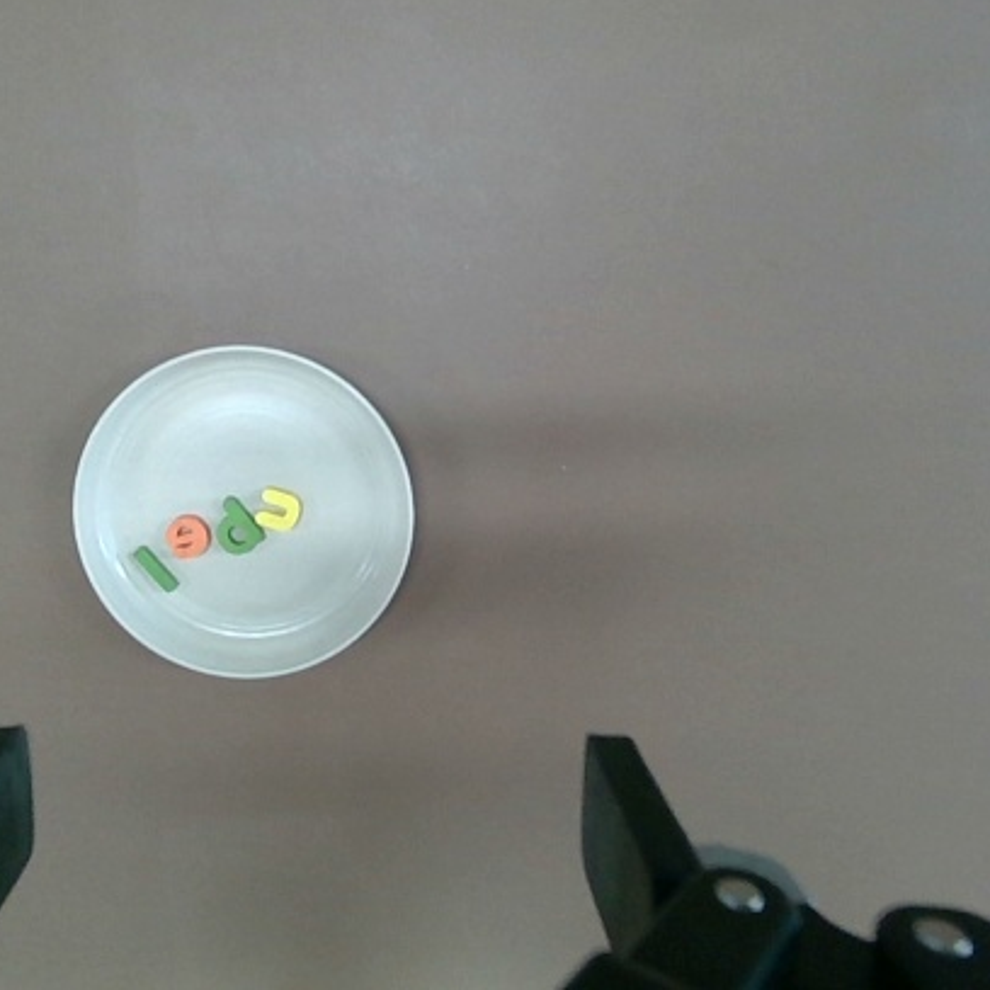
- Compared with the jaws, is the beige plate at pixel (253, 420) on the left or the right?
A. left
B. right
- A
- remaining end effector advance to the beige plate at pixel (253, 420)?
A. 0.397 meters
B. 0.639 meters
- A
